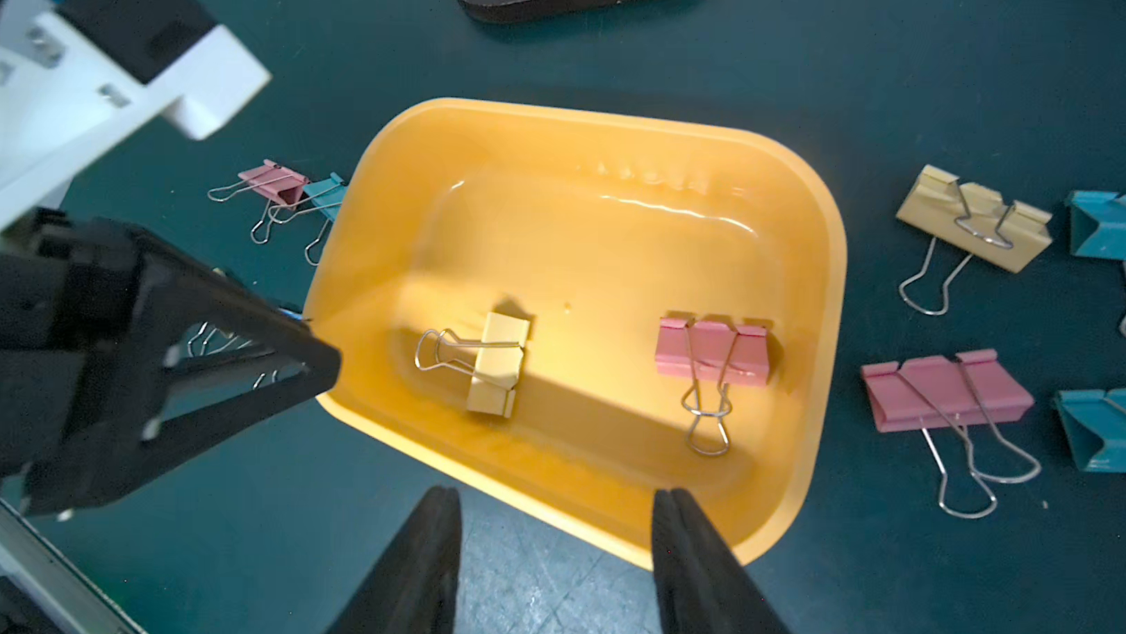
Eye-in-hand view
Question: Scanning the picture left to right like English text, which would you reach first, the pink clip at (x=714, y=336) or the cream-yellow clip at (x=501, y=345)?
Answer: the cream-yellow clip

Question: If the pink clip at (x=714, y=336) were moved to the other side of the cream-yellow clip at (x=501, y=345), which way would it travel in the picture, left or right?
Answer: left

